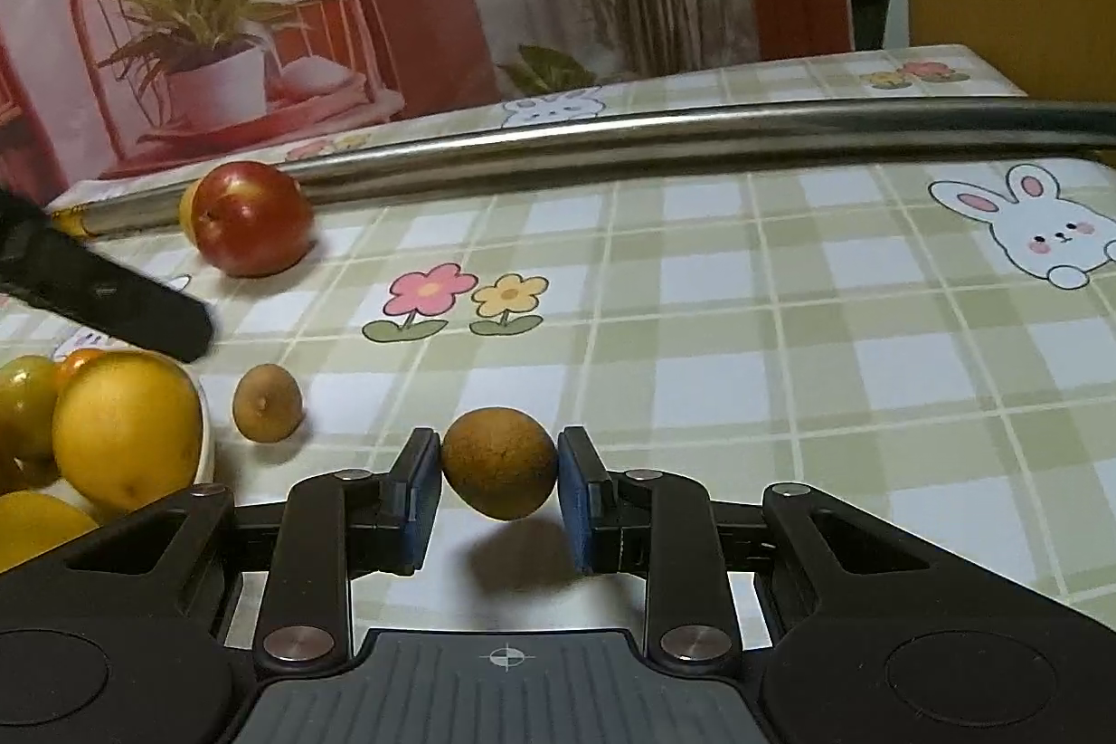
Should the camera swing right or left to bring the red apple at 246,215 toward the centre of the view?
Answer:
left
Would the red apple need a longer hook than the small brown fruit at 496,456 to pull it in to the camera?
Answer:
yes
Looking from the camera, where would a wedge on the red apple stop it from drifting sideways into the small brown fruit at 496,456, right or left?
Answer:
right
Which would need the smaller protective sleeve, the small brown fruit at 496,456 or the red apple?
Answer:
the small brown fruit
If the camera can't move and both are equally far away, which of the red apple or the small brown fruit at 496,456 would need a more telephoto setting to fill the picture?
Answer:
the small brown fruit
